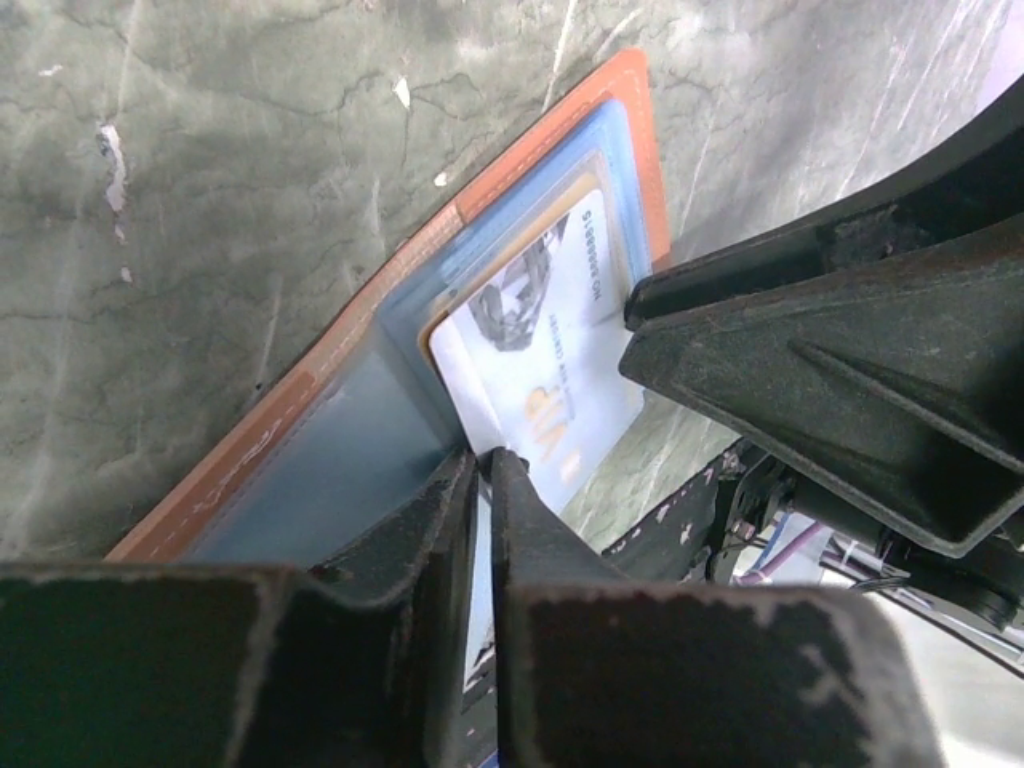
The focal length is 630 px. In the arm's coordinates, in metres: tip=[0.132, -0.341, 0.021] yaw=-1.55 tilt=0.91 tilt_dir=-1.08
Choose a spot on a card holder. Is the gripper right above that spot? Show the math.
Card holder: at (344, 456)
Going straight down, the gripper lands at: (473, 444)
Error right in the picture ≈ -0.036 m
Error up in the picture ≈ 0.015 m
Picture right, in the arm's axes = (cos(yaw), sin(yaw)) = (cos(-1.55), sin(-1.55)) = (0.021, -1.000)
Picture up, in the arm's axes = (-sin(yaw), cos(yaw)) = (1.000, 0.021)
Move = error right · picture right + error up · picture up = -0.036 · (0.021, -1.000) + 0.015 · (1.000, 0.021) = (0.014, 0.036) m
New position = tip + move = (0.132, -0.341) + (0.014, 0.036) = (0.146, -0.305) m
Distance to move = √(0.014² + 0.036²) = 0.039 m
Lined up (within 0.02 m)? 0.039 ≥ 0.02, so no
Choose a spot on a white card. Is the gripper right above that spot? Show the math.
White card: at (536, 360)
Going straight down, the gripper lands at: (473, 444)
Error right in the picture ≈ 0.016 m
Error up in the picture ≈ 0.020 m
Picture right, in the arm's axes = (cos(yaw), sin(yaw)) = (cos(-1.55), sin(-1.55)) = (0.021, -1.000)
Picture up, in the arm's axes = (-sin(yaw), cos(yaw)) = (1.000, 0.021)
Move = error right · picture right + error up · picture up = 0.016 · (0.021, -1.000) + 0.020 · (1.000, 0.021) = (0.020, -0.016) m
New position = tip + move = (0.132, -0.341) + (0.020, -0.016) = (0.152, -0.357) m
Distance to move = √(0.020² + (-0.016)²) = 0.026 m
Lined up (within 0.02 m)? 0.026 ≥ 0.02, so no
